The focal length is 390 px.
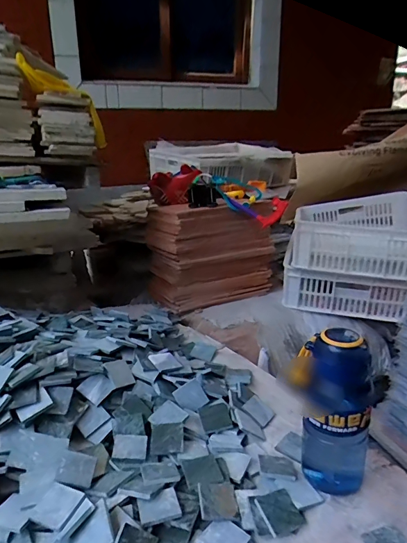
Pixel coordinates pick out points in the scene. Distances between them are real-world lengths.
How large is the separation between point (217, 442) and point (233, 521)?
0.134 meters

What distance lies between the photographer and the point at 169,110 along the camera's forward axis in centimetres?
264.2

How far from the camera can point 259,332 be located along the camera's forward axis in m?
1.158

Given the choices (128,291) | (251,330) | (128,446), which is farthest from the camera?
(128,291)

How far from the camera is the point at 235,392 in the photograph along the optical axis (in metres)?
0.716

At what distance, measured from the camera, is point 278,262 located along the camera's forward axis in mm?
2072

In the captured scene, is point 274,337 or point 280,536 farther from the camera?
point 274,337

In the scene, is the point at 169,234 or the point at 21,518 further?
the point at 169,234

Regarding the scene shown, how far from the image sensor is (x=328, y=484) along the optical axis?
0.549m

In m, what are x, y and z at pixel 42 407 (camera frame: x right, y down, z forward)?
(-0.239, 0.202, 0.581)

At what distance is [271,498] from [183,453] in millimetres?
140

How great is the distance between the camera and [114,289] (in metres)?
1.827

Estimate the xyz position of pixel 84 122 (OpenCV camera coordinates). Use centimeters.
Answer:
(-27.8, -34.8, 91.7)

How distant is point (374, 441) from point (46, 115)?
133.9 centimetres

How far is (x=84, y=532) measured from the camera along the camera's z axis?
1.504 ft

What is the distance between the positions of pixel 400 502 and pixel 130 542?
1.191 ft

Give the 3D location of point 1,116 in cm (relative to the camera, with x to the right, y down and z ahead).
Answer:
(-44.8, -34.4, 86.8)

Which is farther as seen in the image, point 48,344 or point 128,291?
point 128,291

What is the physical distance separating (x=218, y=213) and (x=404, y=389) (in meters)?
0.761

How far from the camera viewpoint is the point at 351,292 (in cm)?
134.5

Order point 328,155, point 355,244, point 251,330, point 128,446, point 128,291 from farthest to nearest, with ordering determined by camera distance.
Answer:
point 328,155 > point 128,291 > point 355,244 > point 251,330 > point 128,446

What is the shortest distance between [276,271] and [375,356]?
29.94 inches

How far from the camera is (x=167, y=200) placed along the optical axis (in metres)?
1.380
